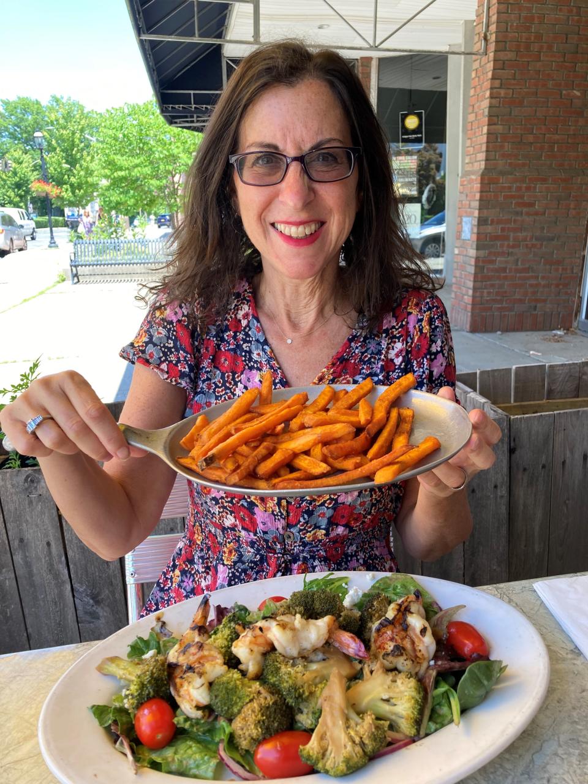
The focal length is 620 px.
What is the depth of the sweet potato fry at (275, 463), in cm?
41.5
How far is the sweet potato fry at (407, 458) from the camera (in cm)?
39.7
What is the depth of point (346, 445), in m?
0.433
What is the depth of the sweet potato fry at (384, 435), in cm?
44.4
